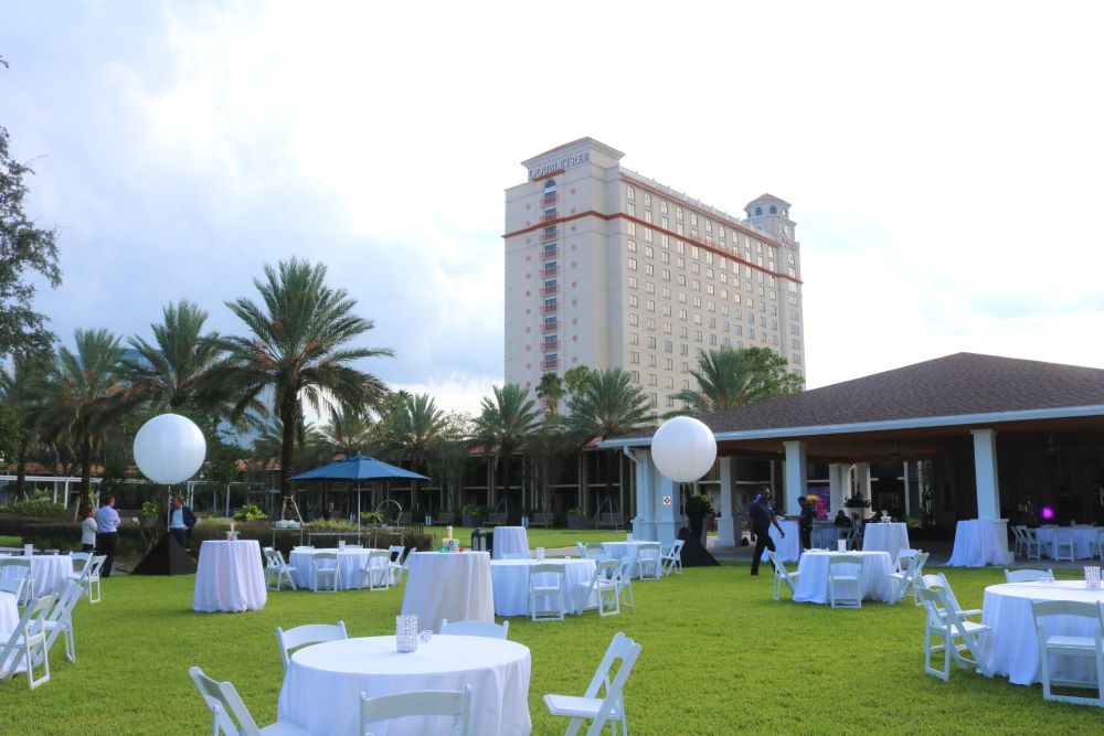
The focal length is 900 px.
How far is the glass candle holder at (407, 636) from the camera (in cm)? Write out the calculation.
Edge pixels: (405, 614), (405, 653)
Physical size ≈ 22.5 cm
Size in the image = 653 - 614 = 39 px
Distance = focal length · physical size / size in the image = 900 · 22.5 / 39 = 519.2 cm
